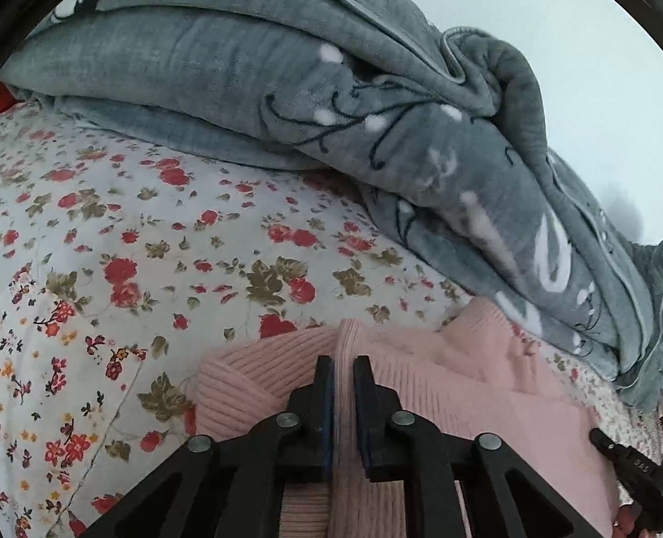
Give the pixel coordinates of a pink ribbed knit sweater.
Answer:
(473, 400)

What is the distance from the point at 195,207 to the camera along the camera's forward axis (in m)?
0.17

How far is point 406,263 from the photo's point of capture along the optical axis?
231 mm

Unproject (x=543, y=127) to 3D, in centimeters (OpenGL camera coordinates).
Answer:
(21.2, 15.0, -20.1)

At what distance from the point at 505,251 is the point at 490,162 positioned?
8.1 centimetres

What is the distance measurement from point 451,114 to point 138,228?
229mm

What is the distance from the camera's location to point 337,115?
180 mm

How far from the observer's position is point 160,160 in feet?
0.62

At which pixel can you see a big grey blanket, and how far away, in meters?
[298,93], 0.169 meters

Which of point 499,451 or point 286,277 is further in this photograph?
point 286,277

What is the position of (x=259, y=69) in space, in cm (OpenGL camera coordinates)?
(-5.0, 13.9, -15.5)

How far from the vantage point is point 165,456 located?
7.2 cm

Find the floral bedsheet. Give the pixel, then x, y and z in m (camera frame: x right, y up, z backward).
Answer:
(114, 267), at (-0.112, 0.003, -0.115)

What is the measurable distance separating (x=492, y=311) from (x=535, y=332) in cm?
13.3

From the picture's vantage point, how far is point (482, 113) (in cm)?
21.0

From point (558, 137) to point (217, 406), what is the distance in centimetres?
69.7

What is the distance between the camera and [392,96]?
0.580 feet

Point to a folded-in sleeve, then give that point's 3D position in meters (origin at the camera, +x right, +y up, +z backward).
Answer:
[252,382], at (-0.032, -0.044, -0.103)

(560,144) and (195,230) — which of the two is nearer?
(195,230)

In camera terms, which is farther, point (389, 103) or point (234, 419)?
point (389, 103)

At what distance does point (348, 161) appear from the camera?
20.6cm
